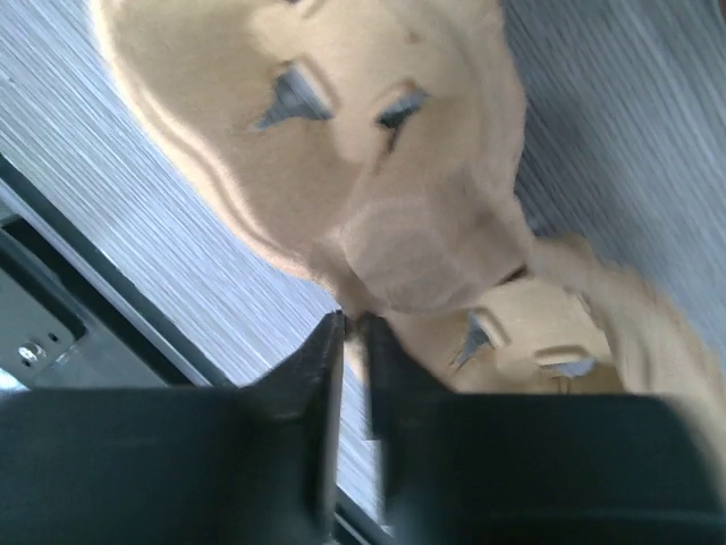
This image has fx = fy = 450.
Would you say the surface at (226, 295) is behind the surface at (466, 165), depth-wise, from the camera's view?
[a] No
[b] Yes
[b]
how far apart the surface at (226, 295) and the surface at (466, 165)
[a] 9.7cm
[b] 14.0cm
[b]
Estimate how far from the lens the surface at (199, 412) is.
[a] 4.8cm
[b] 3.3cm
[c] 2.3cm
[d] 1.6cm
[b]
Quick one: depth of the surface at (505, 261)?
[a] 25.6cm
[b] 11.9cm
[b]
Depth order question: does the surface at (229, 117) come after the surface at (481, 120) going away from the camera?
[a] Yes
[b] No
[a]
